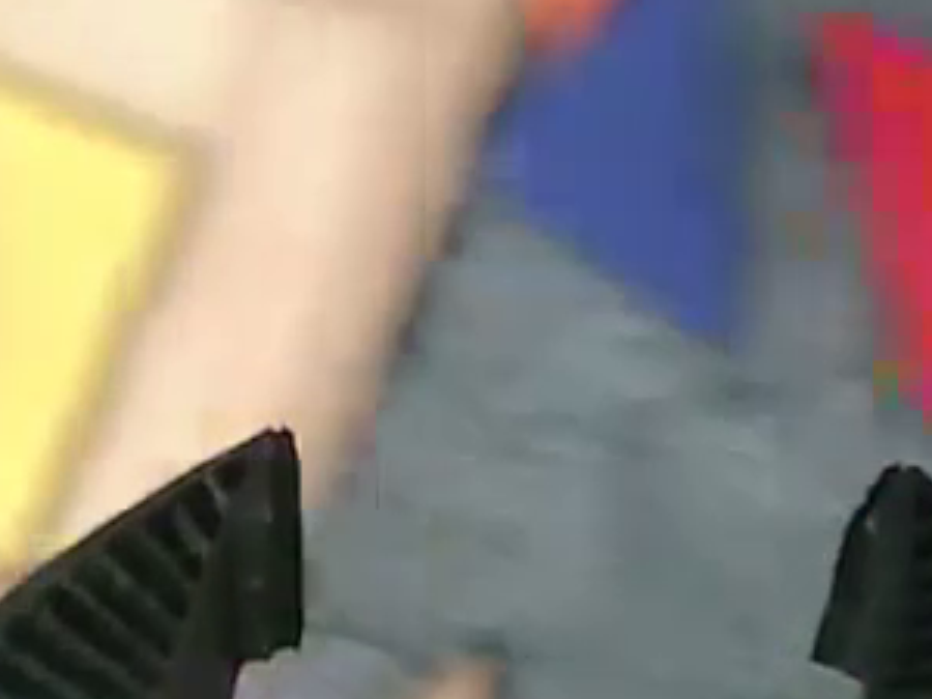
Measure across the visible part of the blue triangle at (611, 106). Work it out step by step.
Physical size ~ 3.6 cm
Edge pixels: (510, 102), (752, 113)
Size in the image = sqrt((752 - 510)**2 + (113 - 102)**2) = 242 px
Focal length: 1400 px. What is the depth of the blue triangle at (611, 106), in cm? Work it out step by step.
Distance = focal length * physical size / size in the image = 1400 * 3.6 / 242 = 20.8 cm
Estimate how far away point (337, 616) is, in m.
0.23
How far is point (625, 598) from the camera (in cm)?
22.5
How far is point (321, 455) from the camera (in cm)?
21.6
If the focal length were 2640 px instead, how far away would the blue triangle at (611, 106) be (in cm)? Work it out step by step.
Distance = focal length * physical size / size in the image = 2640 * 3.6 / 242 = 39.3 cm
